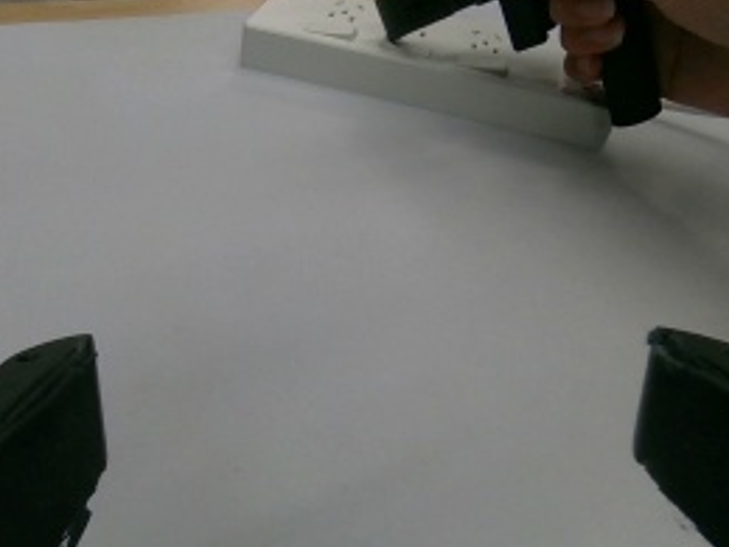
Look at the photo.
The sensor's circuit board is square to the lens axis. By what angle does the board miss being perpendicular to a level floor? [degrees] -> roughly 40 deg
